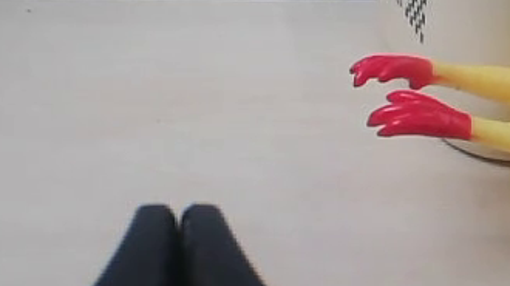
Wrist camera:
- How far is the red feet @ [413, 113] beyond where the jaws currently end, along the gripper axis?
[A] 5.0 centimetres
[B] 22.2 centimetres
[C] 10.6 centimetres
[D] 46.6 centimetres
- B
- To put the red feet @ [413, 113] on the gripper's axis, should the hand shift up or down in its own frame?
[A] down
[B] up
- A
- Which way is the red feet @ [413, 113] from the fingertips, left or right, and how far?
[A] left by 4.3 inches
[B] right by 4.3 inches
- B
